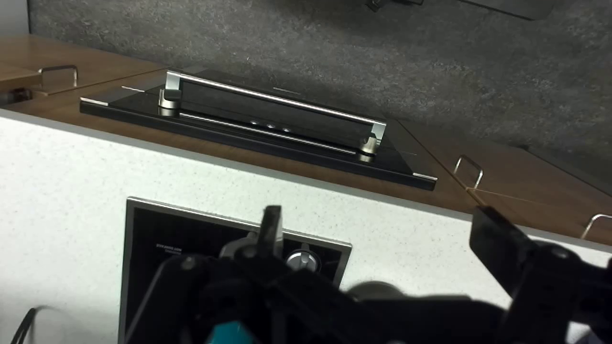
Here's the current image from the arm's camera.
Is pixel (x=98, y=261) or is pixel (x=592, y=156) the farther one from the camera?
Options: pixel (x=592, y=156) | pixel (x=98, y=261)
-> pixel (x=592, y=156)
What's the distance from my viewpoint to pixel (x=373, y=50)?
Options: 223.7 centimetres | 117.6 centimetres
-> 117.6 centimetres
Looking at this photo, is pixel (x=329, y=26) or pixel (x=175, y=174) farther from where the picture was taken?
Options: pixel (x=175, y=174) | pixel (x=329, y=26)
-> pixel (x=329, y=26)
